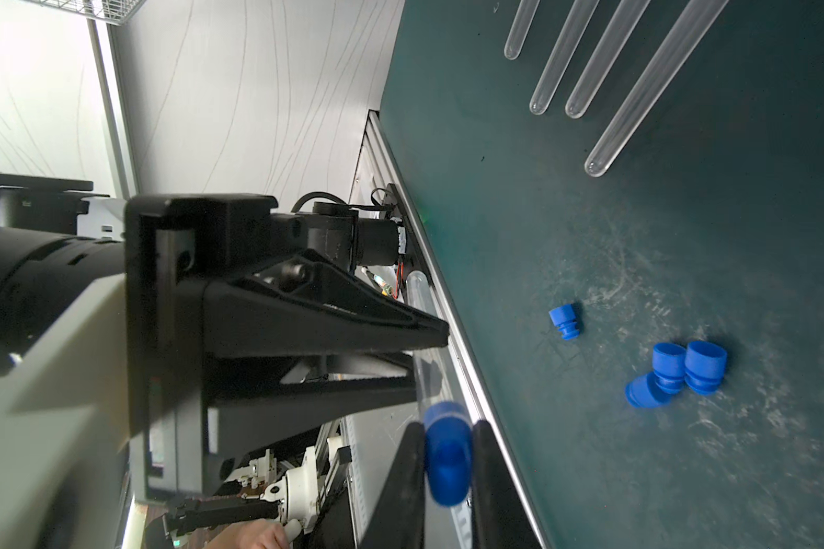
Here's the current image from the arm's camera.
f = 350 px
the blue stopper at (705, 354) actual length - 0.023m
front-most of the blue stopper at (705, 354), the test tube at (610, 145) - the blue stopper
